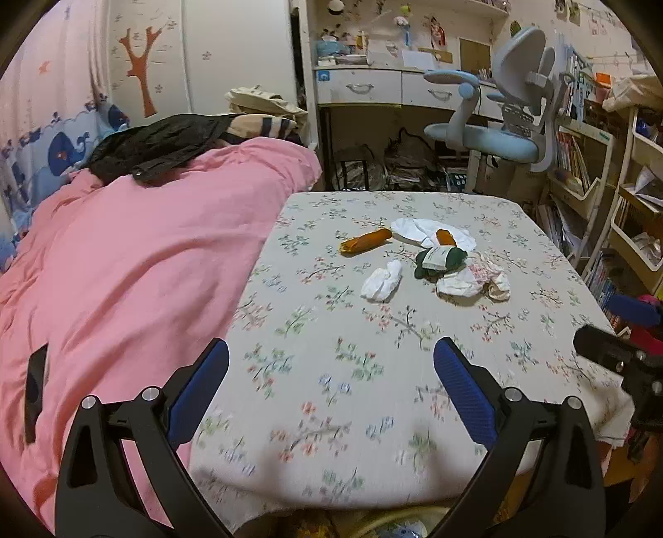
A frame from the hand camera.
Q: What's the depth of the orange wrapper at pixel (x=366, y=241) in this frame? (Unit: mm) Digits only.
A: 338
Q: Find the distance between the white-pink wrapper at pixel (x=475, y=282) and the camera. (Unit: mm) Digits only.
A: 246
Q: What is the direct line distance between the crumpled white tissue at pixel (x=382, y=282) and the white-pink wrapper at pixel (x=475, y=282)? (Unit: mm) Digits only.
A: 104
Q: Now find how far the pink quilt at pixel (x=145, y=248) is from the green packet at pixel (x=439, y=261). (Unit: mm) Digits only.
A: 349
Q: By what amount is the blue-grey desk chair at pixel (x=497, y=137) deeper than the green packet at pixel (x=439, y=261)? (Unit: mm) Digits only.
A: 291
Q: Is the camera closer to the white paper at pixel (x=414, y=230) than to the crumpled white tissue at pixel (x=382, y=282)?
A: Nope.
